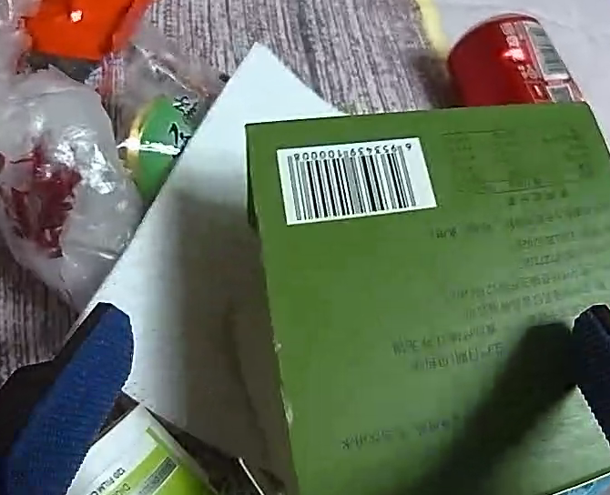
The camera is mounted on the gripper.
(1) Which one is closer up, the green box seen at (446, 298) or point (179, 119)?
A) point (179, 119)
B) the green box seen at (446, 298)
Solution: B
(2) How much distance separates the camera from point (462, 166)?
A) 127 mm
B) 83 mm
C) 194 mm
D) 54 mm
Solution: A
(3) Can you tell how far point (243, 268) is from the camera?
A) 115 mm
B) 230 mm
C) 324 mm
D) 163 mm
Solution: D
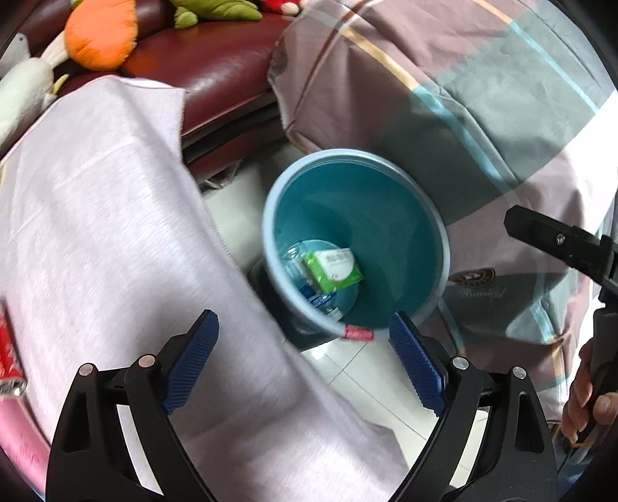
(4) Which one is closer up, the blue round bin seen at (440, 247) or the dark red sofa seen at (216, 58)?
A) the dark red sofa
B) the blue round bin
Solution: B
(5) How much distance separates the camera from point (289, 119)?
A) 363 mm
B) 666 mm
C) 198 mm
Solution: A
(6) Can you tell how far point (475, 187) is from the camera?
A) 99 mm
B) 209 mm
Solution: B
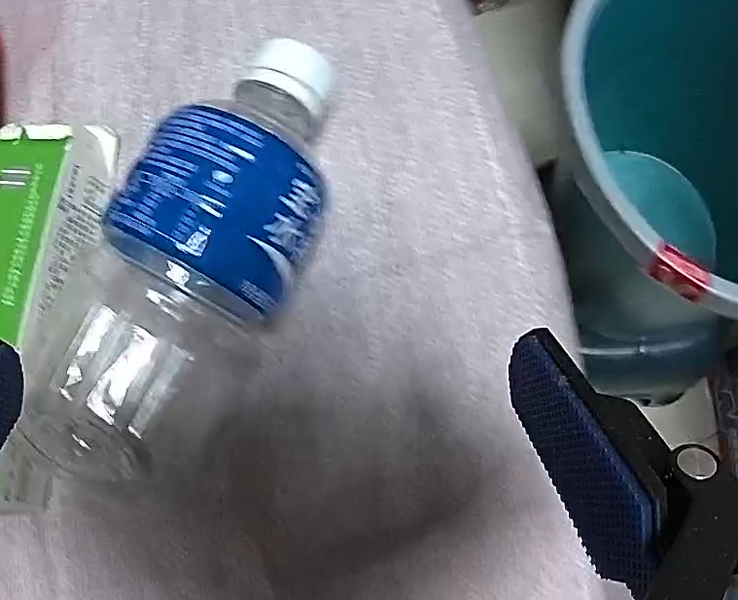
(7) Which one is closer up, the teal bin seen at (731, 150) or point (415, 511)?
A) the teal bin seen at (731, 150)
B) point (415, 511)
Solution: B
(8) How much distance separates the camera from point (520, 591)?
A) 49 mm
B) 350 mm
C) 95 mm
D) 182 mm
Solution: D
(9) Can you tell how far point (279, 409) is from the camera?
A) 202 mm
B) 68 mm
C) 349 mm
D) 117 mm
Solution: A
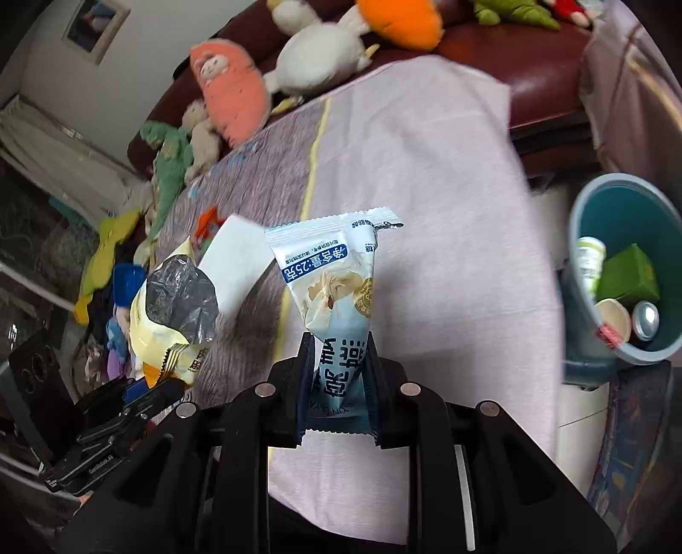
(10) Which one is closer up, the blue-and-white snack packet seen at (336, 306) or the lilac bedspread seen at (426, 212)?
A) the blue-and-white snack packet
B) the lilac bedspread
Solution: A
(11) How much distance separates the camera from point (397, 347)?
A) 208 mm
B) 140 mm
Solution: A
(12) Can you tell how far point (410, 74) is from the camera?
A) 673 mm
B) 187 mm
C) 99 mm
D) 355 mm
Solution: D
